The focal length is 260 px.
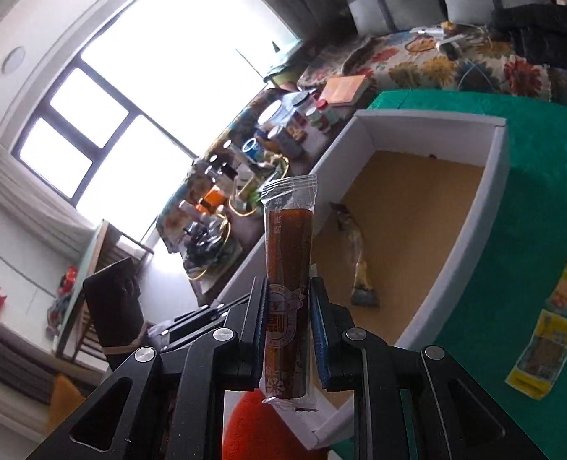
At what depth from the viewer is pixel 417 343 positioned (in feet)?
0.75

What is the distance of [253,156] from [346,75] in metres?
0.57

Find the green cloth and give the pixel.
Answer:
[540,175]

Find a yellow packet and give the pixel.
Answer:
[544,356]

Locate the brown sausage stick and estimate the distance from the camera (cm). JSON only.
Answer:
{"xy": [288, 242], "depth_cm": 11.7}

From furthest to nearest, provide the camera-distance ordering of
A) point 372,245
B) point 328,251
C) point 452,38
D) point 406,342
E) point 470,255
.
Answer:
point 452,38 > point 328,251 > point 372,245 > point 470,255 > point 406,342

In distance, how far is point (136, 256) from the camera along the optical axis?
2488 mm

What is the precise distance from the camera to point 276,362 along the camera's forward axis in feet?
0.35

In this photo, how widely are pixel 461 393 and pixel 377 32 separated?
151.4 cm

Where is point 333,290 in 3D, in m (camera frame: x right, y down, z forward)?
(0.084, 0.103, 0.422)

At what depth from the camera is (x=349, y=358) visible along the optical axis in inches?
2.84

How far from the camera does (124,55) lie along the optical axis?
1867 millimetres

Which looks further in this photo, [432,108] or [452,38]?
[452,38]

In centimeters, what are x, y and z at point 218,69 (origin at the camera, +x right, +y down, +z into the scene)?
(-73.2, -179.3, 242.6)

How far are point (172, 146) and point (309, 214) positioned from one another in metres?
2.96

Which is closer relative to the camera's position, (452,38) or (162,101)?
(452,38)

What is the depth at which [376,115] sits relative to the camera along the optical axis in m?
0.44

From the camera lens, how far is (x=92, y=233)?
7.038 feet

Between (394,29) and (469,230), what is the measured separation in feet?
4.16

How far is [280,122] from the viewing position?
2.825ft
